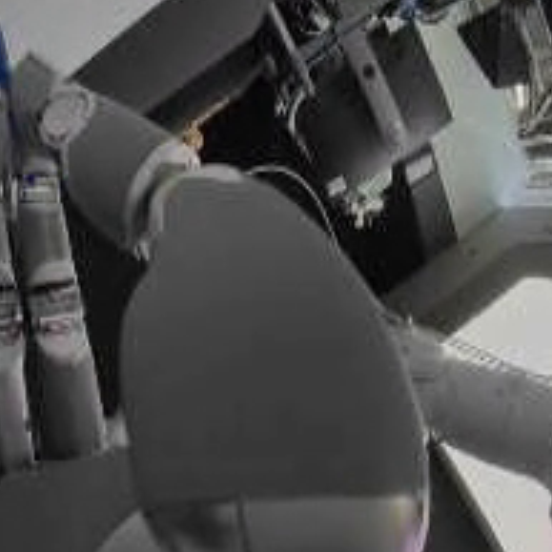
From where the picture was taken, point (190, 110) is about 132 cm away.
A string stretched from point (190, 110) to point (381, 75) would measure 67 cm.
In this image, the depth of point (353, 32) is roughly 120 cm.
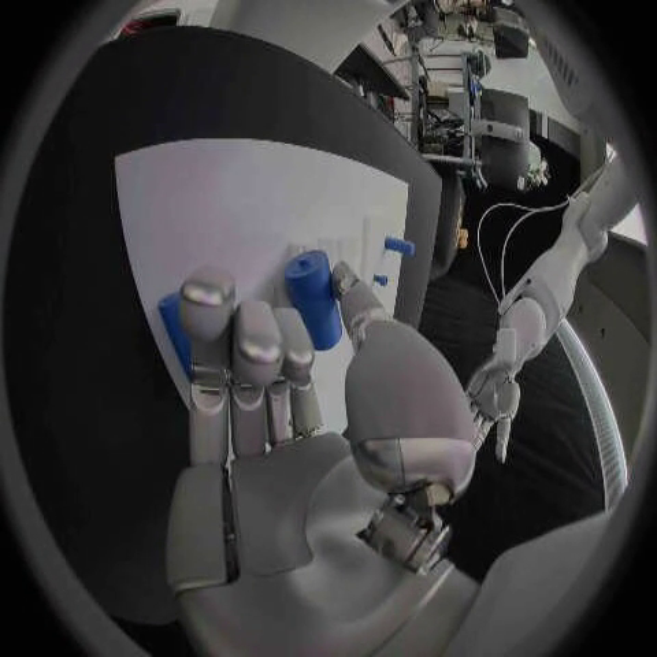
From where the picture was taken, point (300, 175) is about 13 cm away.
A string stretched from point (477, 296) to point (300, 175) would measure 300 cm.
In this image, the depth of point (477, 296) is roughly 210 cm.
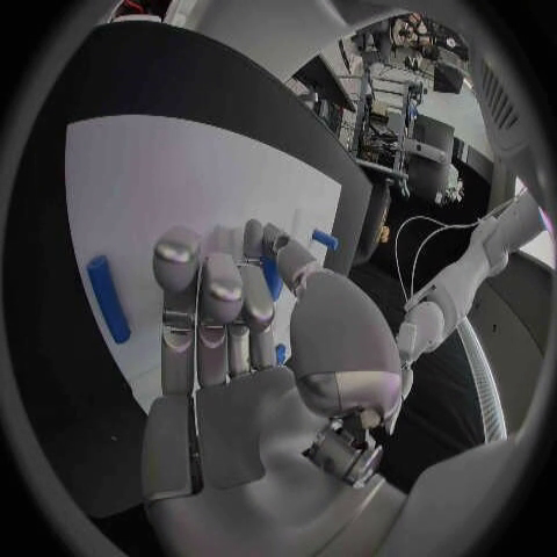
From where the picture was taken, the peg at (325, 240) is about 24 cm away.
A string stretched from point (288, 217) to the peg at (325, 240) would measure 8 cm.
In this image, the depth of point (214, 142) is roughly 10 cm.
